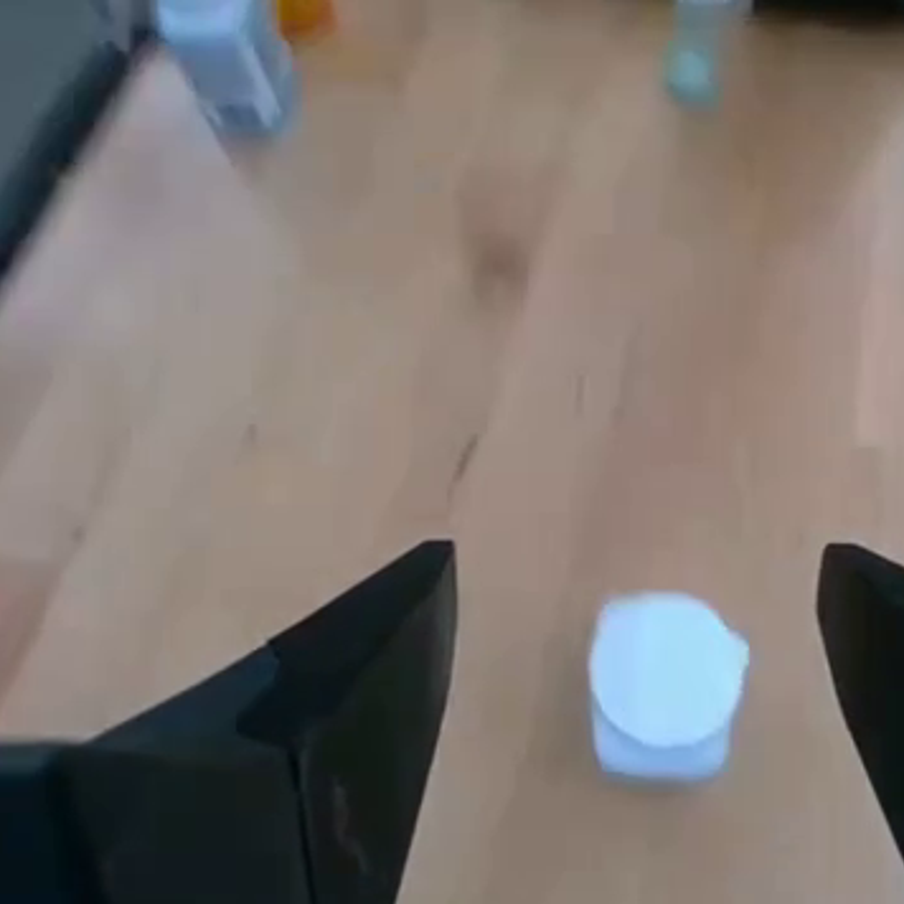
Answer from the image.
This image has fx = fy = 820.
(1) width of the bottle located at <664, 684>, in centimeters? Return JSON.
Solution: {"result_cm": 3.9}
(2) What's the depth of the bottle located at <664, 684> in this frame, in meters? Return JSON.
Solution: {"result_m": 0.205}
